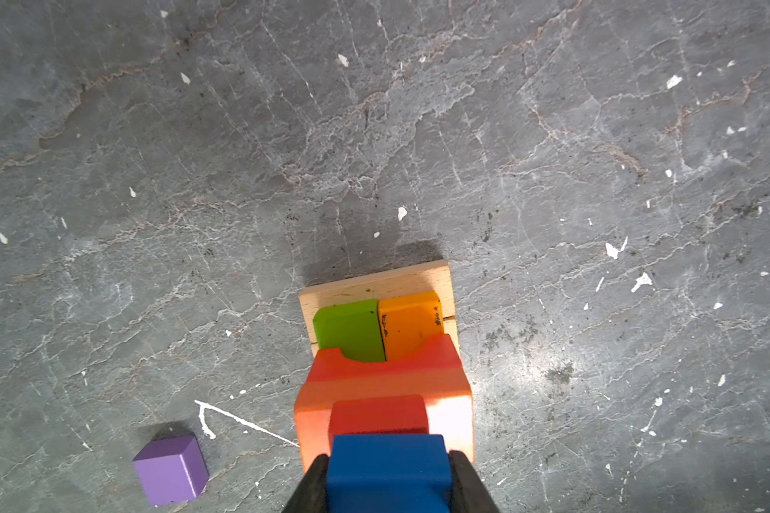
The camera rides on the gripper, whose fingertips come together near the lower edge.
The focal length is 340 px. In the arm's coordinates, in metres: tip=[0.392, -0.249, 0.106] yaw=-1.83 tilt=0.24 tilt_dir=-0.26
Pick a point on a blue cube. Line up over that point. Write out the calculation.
Blue cube: pixel (388, 497)
Spot straight below the gripper: (386, 477)
Gap right in the picture: about 0.000 m
Gap up in the picture: about 0.007 m (as if seen from straight overhead; perspective puts the point's pixel below the landing spot)
Picture right, in the arm's axes = (cos(yaw), sin(yaw)) = (cos(-1.83), sin(-1.83)) = (-0.256, -0.967)
Picture up, in the arm's axes = (-sin(yaw), cos(yaw)) = (0.967, -0.256)
Move = gap right * picture right + gap up * picture up = 0.000 * (-0.256, -0.967) + 0.007 * (0.967, -0.256) = (0.007, -0.002) m
Target = tip + move = (0.392, -0.249) + (0.007, -0.002) = (0.399, -0.251) m
Distance to move = sqrt(0.007^2 + (-0.002)^2) = 0.007 m
Lined up before moving (within 0.02 m)? 0.007 < 0.02, so yes
